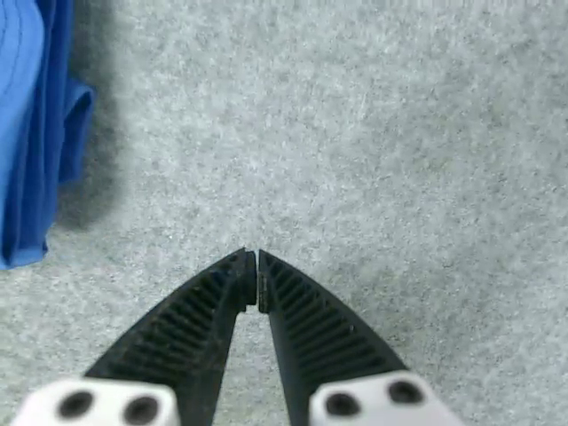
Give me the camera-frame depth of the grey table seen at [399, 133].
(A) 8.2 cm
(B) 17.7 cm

B

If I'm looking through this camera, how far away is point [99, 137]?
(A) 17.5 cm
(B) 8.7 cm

A

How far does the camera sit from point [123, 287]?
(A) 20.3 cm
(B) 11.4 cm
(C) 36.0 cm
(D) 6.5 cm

A

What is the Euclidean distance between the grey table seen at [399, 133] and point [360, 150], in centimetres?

1.8 cm

